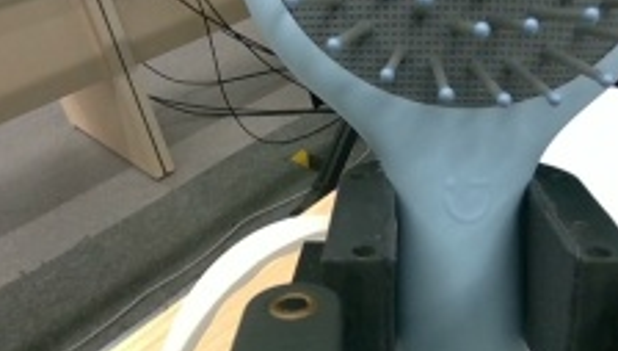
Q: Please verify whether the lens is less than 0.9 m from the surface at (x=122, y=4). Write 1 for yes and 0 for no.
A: 0
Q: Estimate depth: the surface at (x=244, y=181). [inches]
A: About 68.4 in.
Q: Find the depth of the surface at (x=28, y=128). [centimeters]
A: About 221.1 cm.
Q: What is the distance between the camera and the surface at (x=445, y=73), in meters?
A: About 0.085 m.
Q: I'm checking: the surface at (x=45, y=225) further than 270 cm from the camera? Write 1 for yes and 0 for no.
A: 0
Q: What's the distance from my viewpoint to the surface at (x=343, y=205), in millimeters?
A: About 91 mm.
